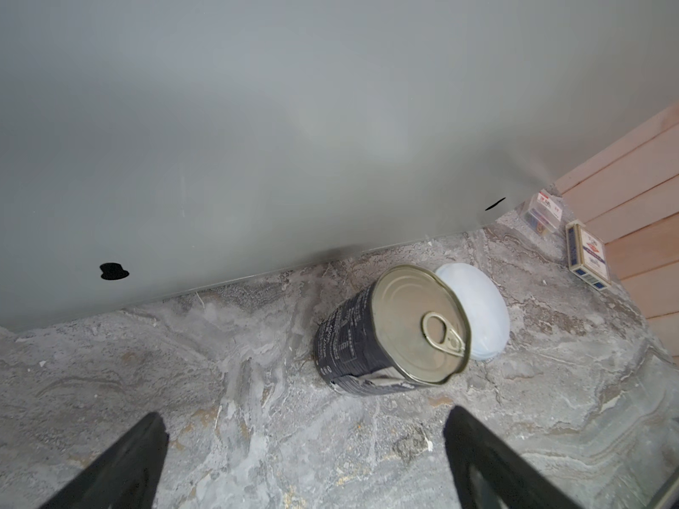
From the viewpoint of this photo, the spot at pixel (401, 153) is 17.7 cm away.
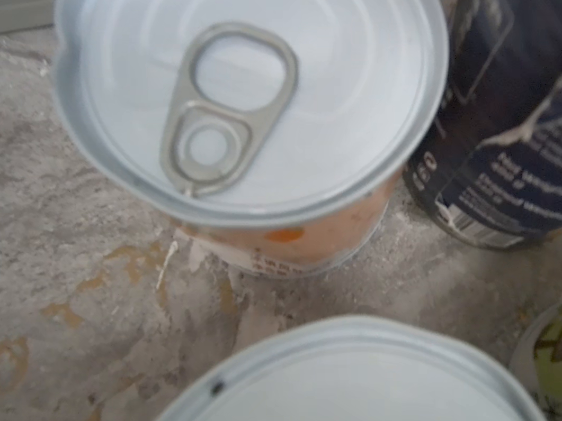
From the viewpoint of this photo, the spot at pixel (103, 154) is 6.9 cm away.
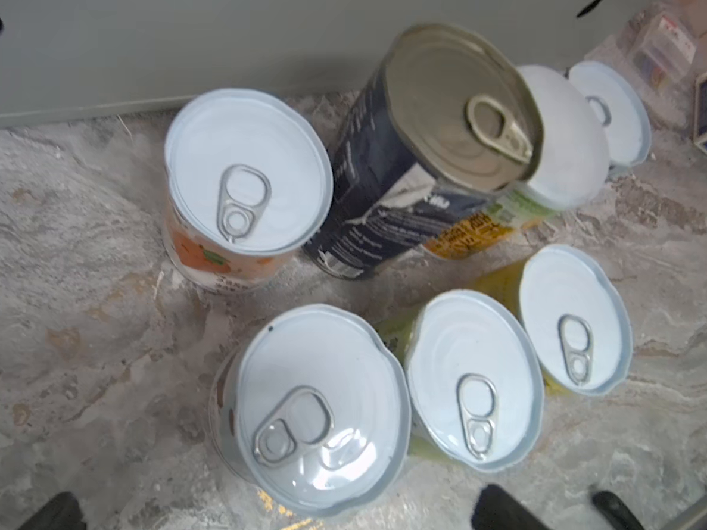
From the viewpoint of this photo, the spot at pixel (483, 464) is 18.4 cm away.
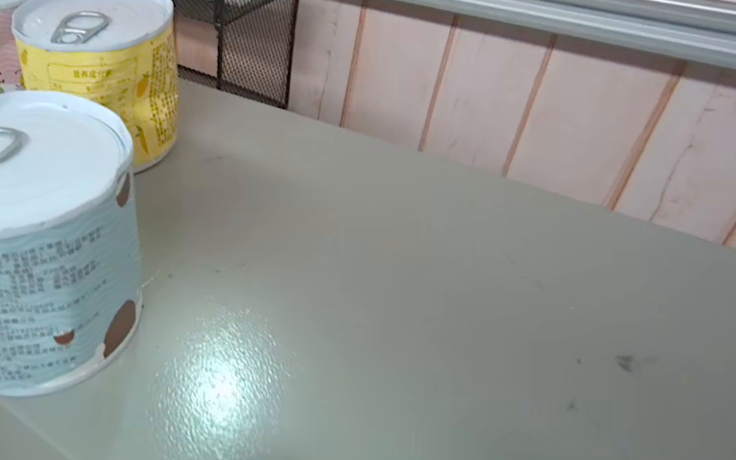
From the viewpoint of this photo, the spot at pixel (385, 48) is 52.6 cm away.
